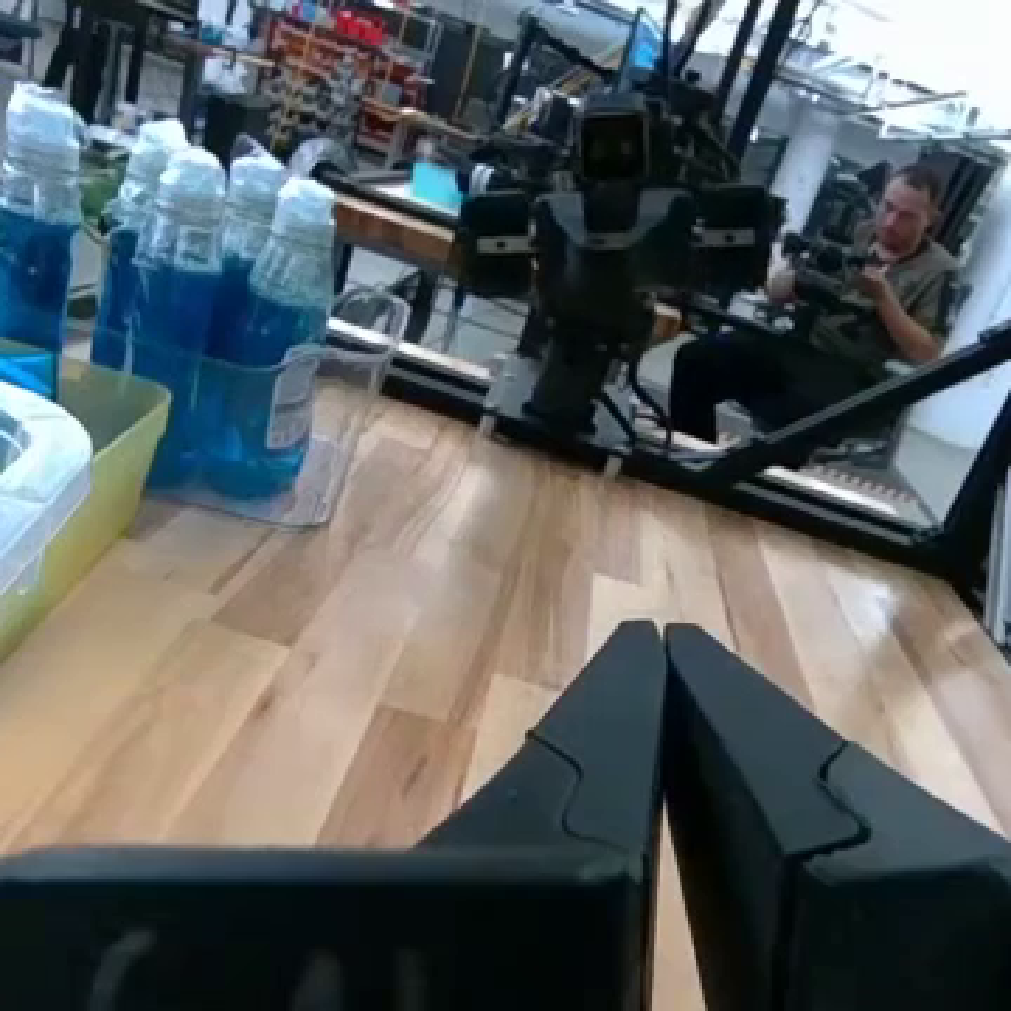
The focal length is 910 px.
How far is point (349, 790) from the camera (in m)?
0.30
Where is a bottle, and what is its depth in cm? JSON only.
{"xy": [37, 178], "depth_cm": 43.3}
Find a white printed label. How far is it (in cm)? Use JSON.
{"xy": [293, 388], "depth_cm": 48.5}
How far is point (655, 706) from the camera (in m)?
0.08
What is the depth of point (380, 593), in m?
0.41
